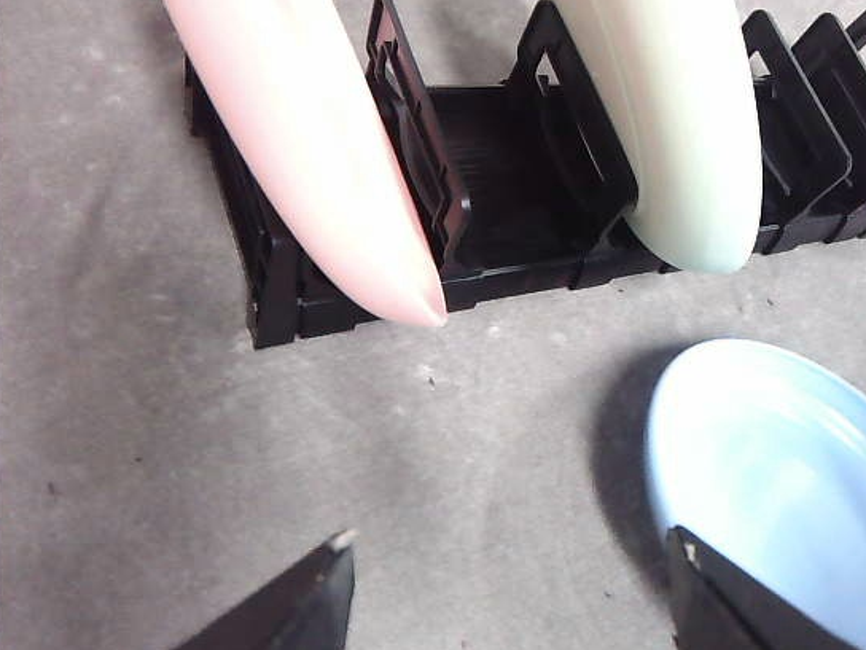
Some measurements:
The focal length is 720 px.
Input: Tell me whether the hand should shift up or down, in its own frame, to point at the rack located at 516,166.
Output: up
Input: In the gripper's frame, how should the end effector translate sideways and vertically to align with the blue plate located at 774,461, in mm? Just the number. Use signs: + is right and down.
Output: [136, 102]
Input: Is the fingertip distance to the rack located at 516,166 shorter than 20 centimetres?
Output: no
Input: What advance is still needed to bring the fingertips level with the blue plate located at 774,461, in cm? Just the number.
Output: 23.5
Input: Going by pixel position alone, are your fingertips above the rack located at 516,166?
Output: no
